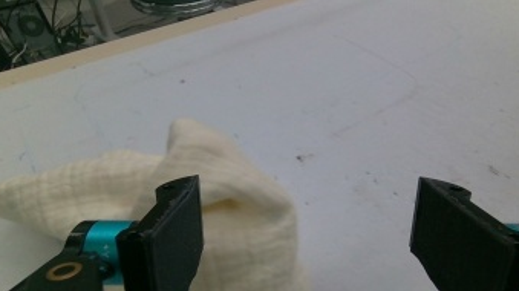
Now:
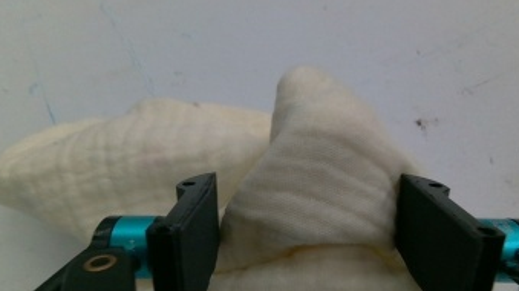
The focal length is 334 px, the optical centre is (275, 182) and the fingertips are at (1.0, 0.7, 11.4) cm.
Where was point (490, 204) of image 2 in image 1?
[344, 205]
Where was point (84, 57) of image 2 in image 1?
[61, 132]
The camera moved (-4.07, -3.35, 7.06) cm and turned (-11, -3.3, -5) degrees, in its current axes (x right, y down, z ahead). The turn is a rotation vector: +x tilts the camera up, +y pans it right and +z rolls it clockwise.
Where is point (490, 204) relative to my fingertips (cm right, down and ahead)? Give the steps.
Match in image 1: (344, 205)
Lens distortion: small
Without the rotation = (344, 205) rotated by (11, 3.3, 5) degrees = (365, 147)
Disparity in x = 365 − 490 = -125 px
Pixels from centre = 365 − 275 = 90 px
Depth = (focal length × move right − pixels from centre × move ahead) / disparity = (334 × (-4.07) − 90 × 7.06) / (-125) = (-1359.38 − 635.4) / (-125) = -1994.78 / (-125) = 16.0 cm
Right of the camera = (x − centre x) × depth / focal length = (490 − 275) × 16.0 / 334 = 10.3 cm
Down from the camera = (y − centre y) × depth / focal length = (204 − 182) × 16.0 / 334 = 1.1 cm
Offset = (right, down, depth) − fingertips = (10.3, 1.1, 16.0) − (1.0, 0.7, 11.4) = (9.3, 0.4, 4.6) cm
If I closed now, would that point be between the fingertips? no
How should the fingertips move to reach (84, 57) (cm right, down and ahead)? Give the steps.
Match in image 1: (61, 132)
Lens distortion: small
Without the rotation = (61, 132) rotated by (11, 3.3, 5) degrees = (85, 48)
Disparity in y = 48 − 57 = -9 px, too small to triangulate
Depth ≈ 20.6 cm
Right of the camera ≈ -11.9 cm
Down from the camera ≈ -7.8 cm
Offset = (right, down, depth) − fingertips = (-11.9, -7.8, 20.6) − (1.0, 0.7, 11.4) = (-12.9, -8.5, 9.2) cm
If I closed now, would that point be between the fingertips? no
